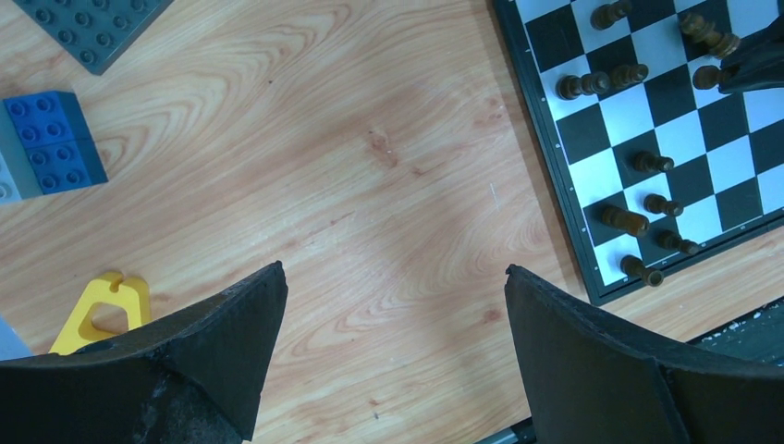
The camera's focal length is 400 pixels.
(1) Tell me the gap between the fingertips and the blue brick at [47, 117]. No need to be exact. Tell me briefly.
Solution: The fingertips are 27 cm from the blue brick at [47, 117].
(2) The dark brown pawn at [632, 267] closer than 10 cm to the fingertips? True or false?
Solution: false
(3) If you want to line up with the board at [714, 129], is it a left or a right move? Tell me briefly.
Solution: Confirmed: right.
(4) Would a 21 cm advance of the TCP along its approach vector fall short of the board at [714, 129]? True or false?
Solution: false
